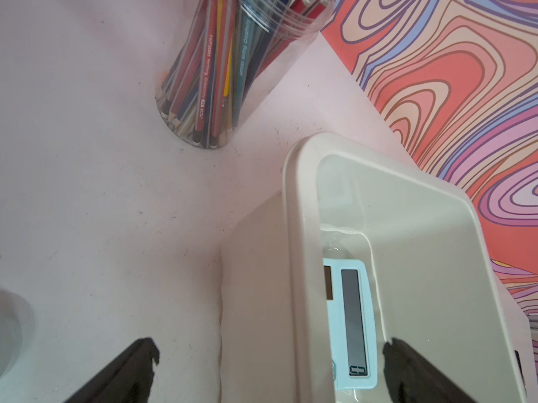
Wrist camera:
The separation between the fingertips and the blue calculator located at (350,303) measures 167 millimetres.
The separation between the fingertips and the pencil jar measures 166 millimetres.
